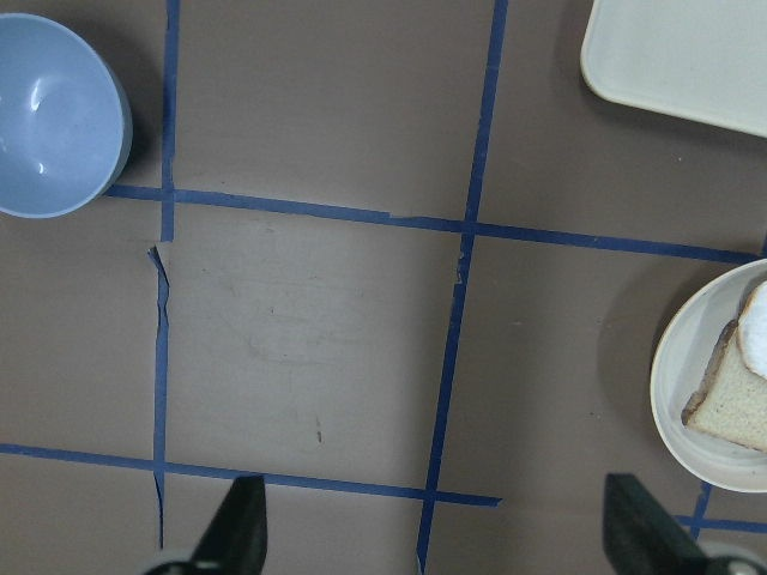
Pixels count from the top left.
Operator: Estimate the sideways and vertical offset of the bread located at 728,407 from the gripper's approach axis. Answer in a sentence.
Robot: Shift 26.3 cm to the right and 7.2 cm down.
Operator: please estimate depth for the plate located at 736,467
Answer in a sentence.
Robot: Its depth is about 47.1 cm.
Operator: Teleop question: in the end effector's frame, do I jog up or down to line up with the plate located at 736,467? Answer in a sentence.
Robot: It's down in the gripper's frame.
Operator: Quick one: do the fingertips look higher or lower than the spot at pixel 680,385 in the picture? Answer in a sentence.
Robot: The fingertips are lower in the picture.
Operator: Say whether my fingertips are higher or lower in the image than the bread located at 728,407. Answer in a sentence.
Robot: In the image, the fingertips appear lower than the bread located at 728,407.
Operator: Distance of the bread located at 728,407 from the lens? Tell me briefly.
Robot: Roughly 45.2 cm.
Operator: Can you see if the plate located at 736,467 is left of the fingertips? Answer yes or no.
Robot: No
